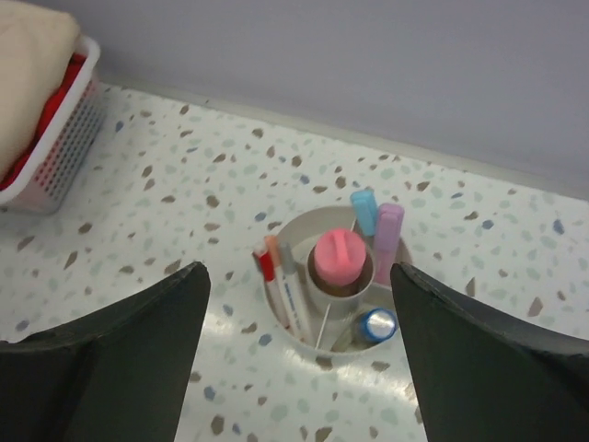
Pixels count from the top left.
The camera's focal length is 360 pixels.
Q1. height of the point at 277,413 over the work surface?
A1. About 0 mm

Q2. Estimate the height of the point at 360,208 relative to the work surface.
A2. About 113 mm

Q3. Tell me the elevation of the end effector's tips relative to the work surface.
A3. About 287 mm

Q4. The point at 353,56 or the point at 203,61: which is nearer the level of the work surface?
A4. The point at 203,61

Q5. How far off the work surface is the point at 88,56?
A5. About 105 mm

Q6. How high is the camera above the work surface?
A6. About 430 mm

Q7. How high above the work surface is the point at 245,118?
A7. About 0 mm

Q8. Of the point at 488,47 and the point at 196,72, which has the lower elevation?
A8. The point at 196,72

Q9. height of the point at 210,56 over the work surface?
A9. About 81 mm

